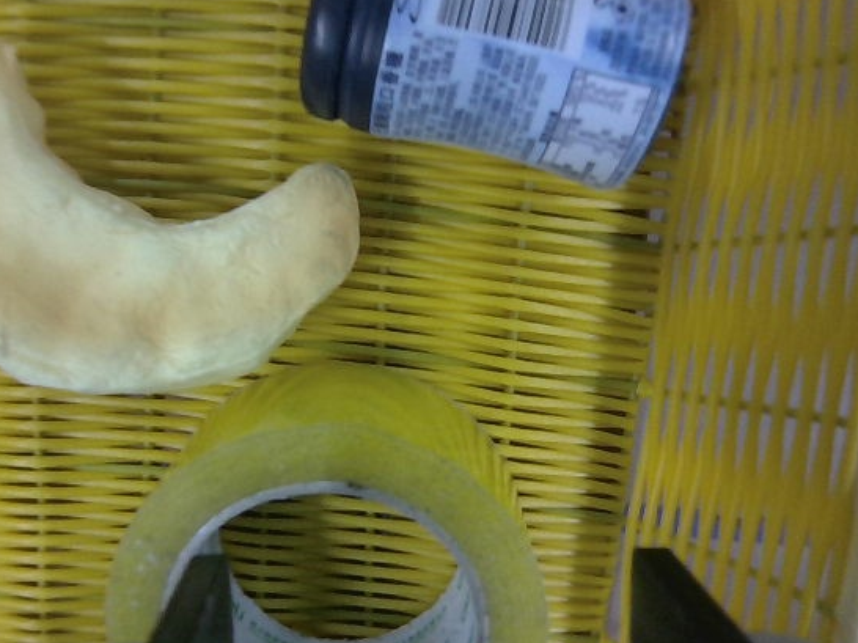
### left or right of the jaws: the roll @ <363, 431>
Left, I think.

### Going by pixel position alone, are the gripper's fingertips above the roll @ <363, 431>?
No.

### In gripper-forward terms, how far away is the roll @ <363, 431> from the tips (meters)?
0.013 meters ahead.

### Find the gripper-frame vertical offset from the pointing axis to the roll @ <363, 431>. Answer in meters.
Move 0.029 meters up.

